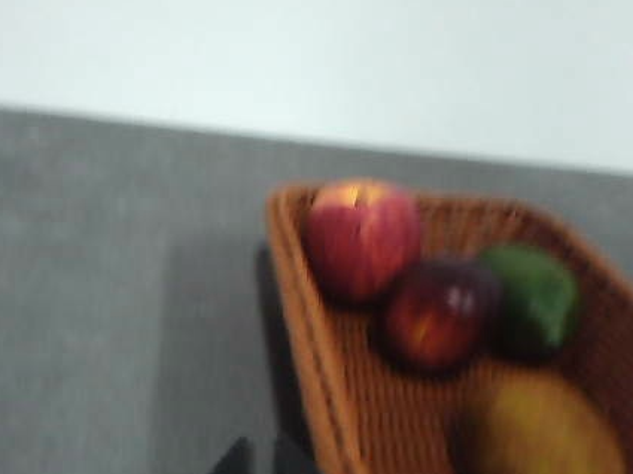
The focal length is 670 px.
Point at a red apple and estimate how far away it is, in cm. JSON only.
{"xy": [364, 225], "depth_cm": 36.9}
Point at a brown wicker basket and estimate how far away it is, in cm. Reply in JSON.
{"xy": [377, 419], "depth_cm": 32.4}
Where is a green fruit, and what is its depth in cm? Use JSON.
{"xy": [542, 297], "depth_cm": 35.6}
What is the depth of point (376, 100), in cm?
70.8
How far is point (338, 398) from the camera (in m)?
0.25
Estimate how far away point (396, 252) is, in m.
0.38
